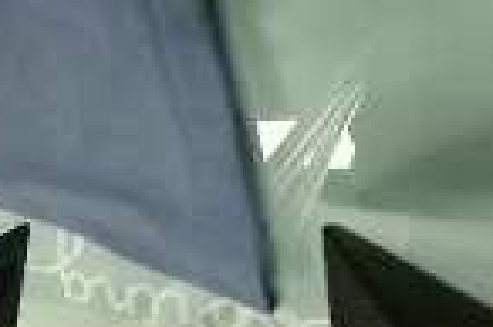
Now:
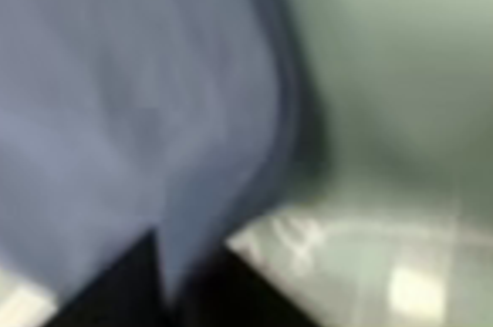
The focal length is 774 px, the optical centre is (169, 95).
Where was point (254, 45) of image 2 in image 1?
[233, 169]
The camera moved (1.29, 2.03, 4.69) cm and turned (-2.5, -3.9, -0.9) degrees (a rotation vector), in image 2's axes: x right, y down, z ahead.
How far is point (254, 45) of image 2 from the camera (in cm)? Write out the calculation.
In image 1: (233, 169)
Lens distortion: small
With the camera's turn undone = (233, 169) rotated by (2.5, 3.9, 0.9) degrees = (285, 137)
Parallax in y = 137 - 45 = 92 px
Pixels from centre = 137 - 95 = 42 px
Depth = (focal length * move down - pixels from centre * move ahead) / parallax = (774 * 2.03 - 42 * 4.69) / 92 = (1571.22 - 196.98) / 92 = 1374.24 / 92 = 14.9 cm
